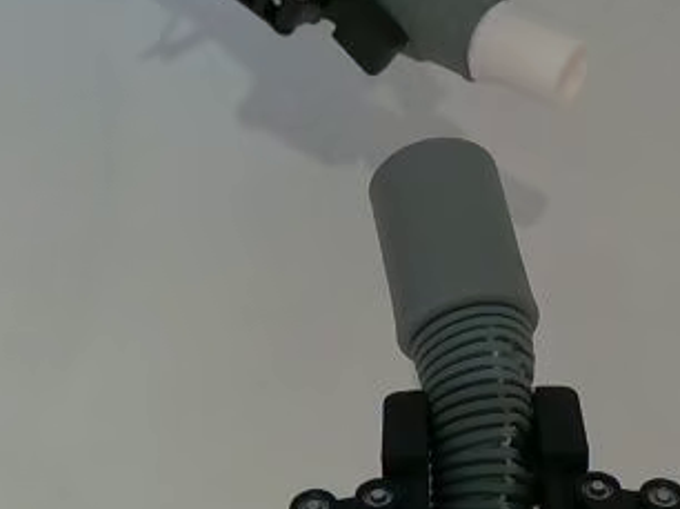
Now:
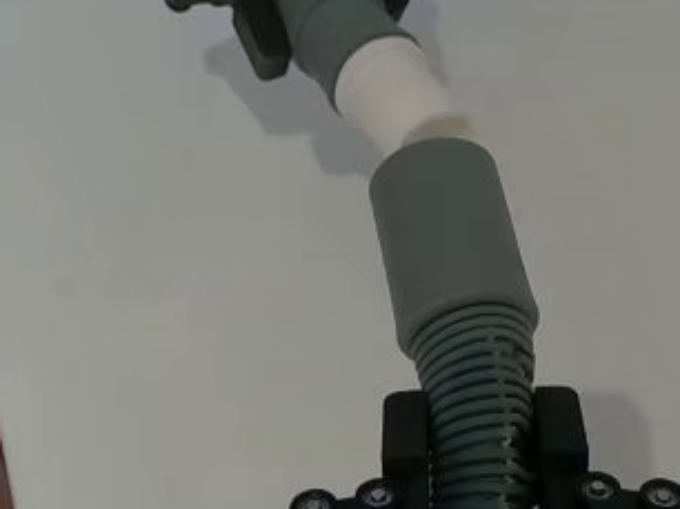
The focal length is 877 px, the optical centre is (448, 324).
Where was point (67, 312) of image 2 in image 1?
out of view
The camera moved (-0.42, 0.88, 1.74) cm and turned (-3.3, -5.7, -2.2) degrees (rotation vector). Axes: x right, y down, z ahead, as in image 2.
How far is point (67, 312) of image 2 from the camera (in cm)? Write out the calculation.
Match in image 1: out of view, so can't triangulate
Depth ≈ 28.3 cm
